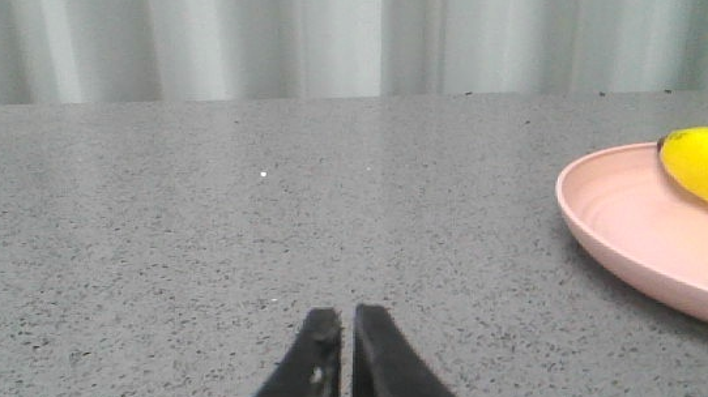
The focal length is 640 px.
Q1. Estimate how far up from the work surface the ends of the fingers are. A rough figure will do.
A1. 8 cm

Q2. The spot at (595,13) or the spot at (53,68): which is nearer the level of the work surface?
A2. the spot at (53,68)

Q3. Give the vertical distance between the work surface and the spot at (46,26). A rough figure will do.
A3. 8 cm

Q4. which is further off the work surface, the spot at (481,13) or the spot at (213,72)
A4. the spot at (481,13)

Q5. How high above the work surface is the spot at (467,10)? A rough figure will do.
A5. 8 cm

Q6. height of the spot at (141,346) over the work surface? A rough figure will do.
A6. 0 cm

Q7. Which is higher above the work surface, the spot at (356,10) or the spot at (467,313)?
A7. the spot at (356,10)

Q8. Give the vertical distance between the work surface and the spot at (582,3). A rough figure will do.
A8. 9 cm

